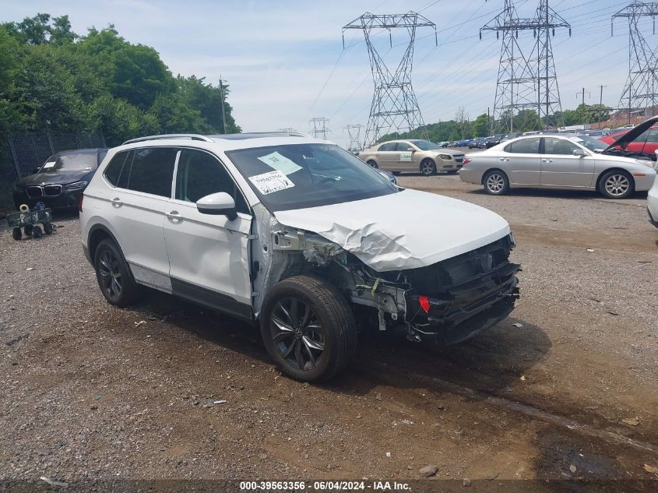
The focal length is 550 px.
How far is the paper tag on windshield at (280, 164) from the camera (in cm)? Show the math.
Endpoints: (258, 158), (302, 168)
Physical size ~ 41.6 cm
Apparent size = sqrt((302 - 258)**2 + (168 - 158)**2) = 45 px
Distance = focal length * physical size / apparent size = 550 * 41.6 / 45 = 508.4 cm
